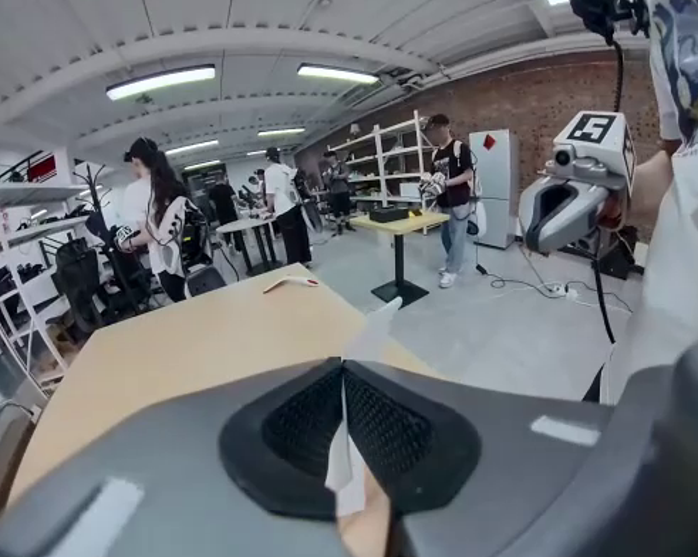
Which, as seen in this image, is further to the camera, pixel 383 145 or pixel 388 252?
pixel 383 145

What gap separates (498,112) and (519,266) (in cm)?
216.6

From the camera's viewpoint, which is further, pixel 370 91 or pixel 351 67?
pixel 370 91

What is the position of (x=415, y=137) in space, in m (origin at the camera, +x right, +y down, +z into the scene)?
(1.286, -2.627, 3.432)

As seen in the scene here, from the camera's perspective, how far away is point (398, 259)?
1864mm

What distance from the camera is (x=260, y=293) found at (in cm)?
75.6

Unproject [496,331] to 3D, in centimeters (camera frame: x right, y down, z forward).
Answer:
(107.2, 40.5, 139.1)

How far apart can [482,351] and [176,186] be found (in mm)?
2139

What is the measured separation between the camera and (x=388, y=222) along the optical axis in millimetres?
1560

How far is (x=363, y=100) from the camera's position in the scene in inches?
129.96

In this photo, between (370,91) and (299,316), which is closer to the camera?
(299,316)

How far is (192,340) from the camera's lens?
541 mm

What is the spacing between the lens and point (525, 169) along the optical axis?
7.256 feet

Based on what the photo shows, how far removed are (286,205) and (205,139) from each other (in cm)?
374.8

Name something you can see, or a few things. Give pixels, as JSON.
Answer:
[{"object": "tissue", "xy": [339, 458]}]

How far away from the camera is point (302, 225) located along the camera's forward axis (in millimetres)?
2533

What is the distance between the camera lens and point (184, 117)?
2.439 meters

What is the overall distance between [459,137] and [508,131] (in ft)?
3.721
